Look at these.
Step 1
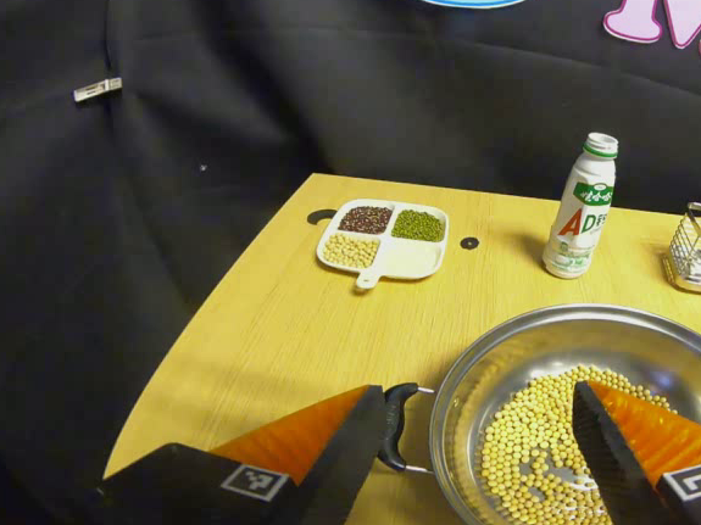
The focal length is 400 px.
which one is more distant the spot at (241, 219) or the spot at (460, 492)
spot at (241, 219)
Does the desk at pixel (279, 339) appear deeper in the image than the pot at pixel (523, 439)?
yes
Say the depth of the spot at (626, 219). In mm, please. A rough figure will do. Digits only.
535
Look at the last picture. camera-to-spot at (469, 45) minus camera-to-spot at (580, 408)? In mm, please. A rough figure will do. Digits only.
407
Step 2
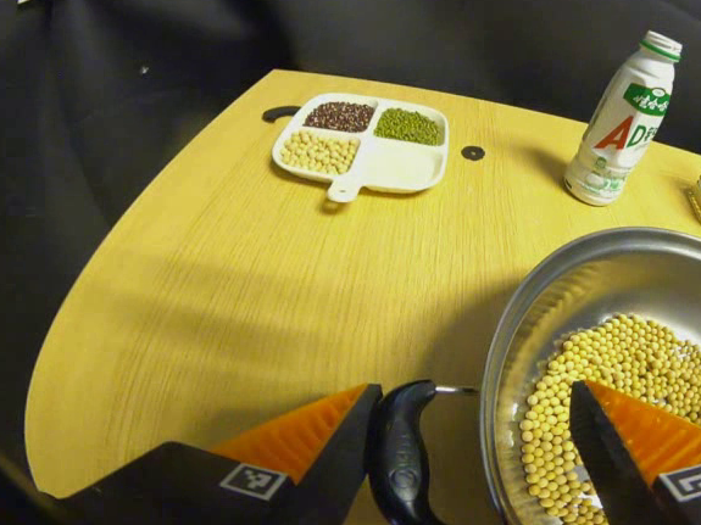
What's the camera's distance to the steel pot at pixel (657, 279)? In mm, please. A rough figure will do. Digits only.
209
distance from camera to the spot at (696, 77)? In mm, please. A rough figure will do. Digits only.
400
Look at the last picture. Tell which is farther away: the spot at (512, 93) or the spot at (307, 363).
spot at (512, 93)
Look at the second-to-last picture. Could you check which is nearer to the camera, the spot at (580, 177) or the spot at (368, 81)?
spot at (580, 177)
